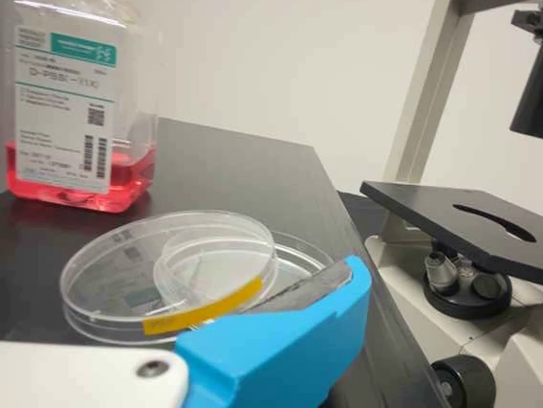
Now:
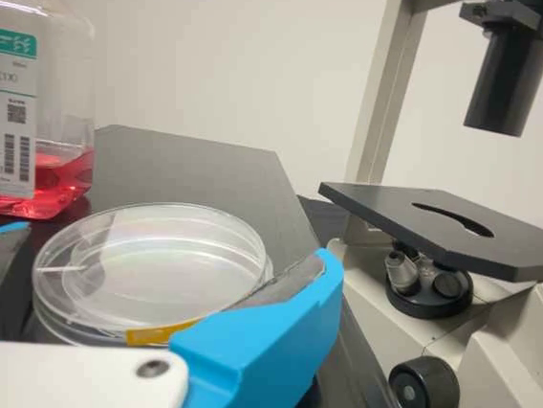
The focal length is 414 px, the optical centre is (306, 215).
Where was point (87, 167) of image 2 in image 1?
[150, 163]
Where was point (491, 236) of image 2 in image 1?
[534, 241]
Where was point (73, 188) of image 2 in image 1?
[139, 183]
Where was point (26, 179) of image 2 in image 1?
[102, 176]
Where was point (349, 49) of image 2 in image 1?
[390, 44]
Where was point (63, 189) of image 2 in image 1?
[133, 185]
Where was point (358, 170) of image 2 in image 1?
[398, 169]
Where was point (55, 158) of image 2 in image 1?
[127, 157]
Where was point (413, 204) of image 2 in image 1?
[453, 205]
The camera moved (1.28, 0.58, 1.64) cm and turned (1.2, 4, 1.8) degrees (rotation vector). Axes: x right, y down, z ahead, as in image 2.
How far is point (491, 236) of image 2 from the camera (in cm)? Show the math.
Match in image 1: (534, 241)
Lens distortion: small
Without the rotation = (534, 241) rotated by (-1.2, -4, -1.8) degrees = (499, 242)
Shift in x = 499 - 491 = 8 px, too small to triangulate
Depth by eye ~ 37.6 cm
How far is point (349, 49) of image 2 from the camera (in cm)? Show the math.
Match in image 1: (390, 44)
Lens distortion: small
Without the rotation = (390, 44) rotated by (-1.2, -4, -1.8) degrees = (355, 54)
Shift in x = 355 - 349 = 6 px, too small to triangulate
Depth by eye ~ 89.7 cm
